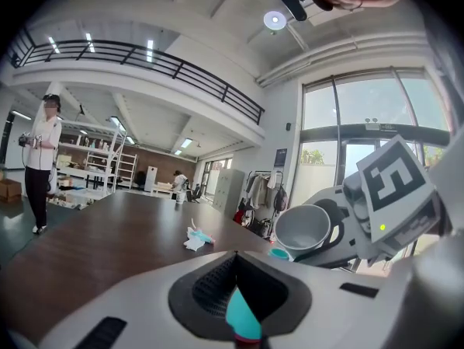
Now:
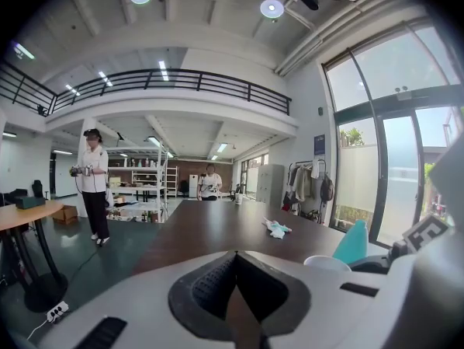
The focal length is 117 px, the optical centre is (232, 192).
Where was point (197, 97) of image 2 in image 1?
[171, 85]
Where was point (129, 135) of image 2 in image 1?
[93, 111]
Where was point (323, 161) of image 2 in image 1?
[281, 173]
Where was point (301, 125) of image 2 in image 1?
[267, 136]
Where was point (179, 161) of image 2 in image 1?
[140, 149]
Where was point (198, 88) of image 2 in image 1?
[174, 76]
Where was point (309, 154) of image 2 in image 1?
[269, 164]
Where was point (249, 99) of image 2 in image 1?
[223, 100]
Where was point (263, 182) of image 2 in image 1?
[222, 185]
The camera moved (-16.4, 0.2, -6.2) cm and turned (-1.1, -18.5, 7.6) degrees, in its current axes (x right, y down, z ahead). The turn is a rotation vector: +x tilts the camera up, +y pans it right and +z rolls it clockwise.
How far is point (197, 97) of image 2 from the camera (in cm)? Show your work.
Same point in image 1: (171, 85)
Lens distortion: too large to triangulate
Depth ≈ 190.9 cm
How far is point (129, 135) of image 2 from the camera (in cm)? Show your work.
Same point in image 1: (93, 111)
Lens distortion: too large to triangulate
Depth ≈ 326.5 cm
